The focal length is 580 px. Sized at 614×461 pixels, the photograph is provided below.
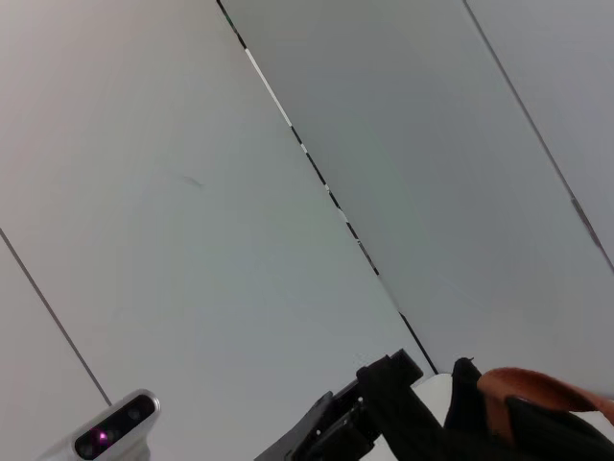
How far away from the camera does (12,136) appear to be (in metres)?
0.725

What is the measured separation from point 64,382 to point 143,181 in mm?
268

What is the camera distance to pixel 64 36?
2.451ft

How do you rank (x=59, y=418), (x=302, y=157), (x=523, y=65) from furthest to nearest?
(x=302, y=157) > (x=59, y=418) > (x=523, y=65)

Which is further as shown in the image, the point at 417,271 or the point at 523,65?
the point at 417,271

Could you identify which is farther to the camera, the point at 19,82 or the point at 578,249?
the point at 19,82

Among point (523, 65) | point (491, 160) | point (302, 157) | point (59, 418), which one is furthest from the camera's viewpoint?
point (302, 157)

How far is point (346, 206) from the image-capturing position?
0.823 metres

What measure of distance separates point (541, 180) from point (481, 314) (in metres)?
0.229

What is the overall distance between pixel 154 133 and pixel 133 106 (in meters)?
0.044

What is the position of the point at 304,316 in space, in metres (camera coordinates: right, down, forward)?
(-0.013, 0.119, 0.818)

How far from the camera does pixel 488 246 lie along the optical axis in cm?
62.9

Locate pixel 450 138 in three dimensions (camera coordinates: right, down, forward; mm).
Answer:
(139, -95, 593)

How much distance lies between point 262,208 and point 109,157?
210mm

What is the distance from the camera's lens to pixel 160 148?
776 millimetres

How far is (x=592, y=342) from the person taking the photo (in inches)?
22.63

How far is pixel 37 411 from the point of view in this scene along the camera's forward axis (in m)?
0.708

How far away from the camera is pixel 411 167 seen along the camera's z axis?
0.665m

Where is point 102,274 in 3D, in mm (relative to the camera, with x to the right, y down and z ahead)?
(-269, 54, 743)

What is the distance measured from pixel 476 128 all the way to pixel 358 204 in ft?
0.866

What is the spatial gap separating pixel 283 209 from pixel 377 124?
20.9 cm

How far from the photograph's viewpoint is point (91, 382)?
0.730 metres

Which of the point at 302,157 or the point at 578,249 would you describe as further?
the point at 302,157
